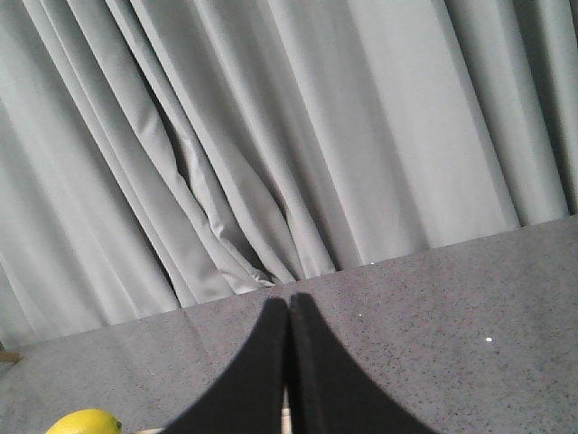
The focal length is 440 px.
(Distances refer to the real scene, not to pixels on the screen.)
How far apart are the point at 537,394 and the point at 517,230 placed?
0.329 m

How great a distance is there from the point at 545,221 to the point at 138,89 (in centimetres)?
66.4

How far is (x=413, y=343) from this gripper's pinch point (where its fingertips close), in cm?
44.3

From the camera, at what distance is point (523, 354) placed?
17.30 inches

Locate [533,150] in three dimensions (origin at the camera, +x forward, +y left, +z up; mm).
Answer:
(630, -340, 80)

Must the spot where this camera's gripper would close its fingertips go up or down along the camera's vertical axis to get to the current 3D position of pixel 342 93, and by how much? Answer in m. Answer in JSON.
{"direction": "up", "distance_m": 0.201}

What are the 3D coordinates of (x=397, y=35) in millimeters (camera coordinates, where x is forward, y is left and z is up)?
(610, -144, 235)

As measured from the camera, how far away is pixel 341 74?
64.9cm

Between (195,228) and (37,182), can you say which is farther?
(37,182)

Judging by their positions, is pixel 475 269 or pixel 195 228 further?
pixel 195 228

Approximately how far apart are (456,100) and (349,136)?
0.156 meters

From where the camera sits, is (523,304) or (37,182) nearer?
(523,304)

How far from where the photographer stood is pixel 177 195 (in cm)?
75.2

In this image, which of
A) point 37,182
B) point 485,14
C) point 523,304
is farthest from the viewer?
point 37,182

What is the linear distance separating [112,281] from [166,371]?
306 mm

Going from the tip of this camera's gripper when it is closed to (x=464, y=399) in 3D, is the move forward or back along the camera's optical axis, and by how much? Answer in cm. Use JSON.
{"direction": "forward", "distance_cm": 29.9}

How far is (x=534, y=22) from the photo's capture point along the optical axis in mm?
587

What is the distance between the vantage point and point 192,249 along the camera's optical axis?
2.689ft

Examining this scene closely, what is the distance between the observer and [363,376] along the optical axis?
0.076 m

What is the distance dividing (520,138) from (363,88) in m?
0.232

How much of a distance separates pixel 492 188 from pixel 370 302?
9.65 inches

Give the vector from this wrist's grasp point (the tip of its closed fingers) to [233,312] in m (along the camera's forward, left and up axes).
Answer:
(0.648, 0.103, -0.149)

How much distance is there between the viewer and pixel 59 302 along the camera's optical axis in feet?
3.045

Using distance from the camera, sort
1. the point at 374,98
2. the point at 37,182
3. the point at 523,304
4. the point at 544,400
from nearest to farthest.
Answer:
1. the point at 544,400
2. the point at 523,304
3. the point at 374,98
4. the point at 37,182

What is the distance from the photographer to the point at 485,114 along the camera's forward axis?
0.634m

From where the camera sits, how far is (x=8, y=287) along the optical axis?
94.6cm

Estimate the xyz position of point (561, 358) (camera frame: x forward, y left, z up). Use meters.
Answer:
(0.419, -0.252, -0.142)
